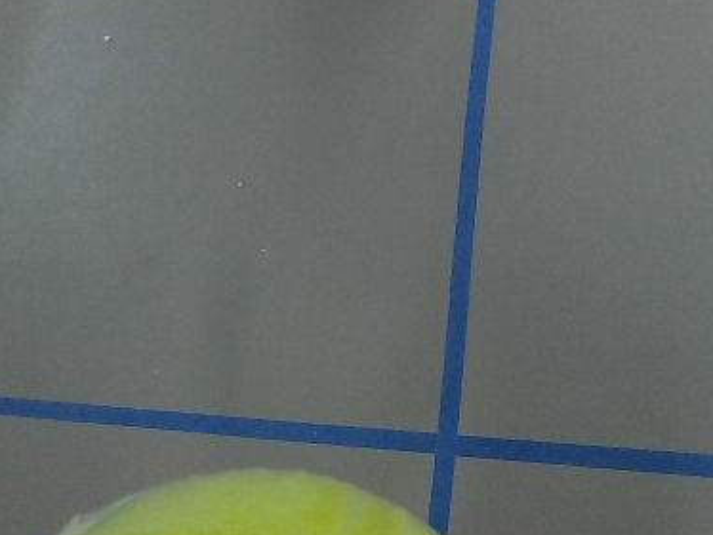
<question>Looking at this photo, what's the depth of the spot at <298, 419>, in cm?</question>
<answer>43.9 cm.</answer>
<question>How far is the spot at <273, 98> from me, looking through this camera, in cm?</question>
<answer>50.9 cm.</answer>
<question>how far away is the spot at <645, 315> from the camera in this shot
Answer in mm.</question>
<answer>397 mm.</answer>
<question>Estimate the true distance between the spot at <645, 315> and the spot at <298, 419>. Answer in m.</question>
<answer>0.176 m.</answer>
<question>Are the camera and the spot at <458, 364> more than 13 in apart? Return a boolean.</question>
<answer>True</answer>
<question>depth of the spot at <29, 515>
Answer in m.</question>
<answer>0.474 m.</answer>
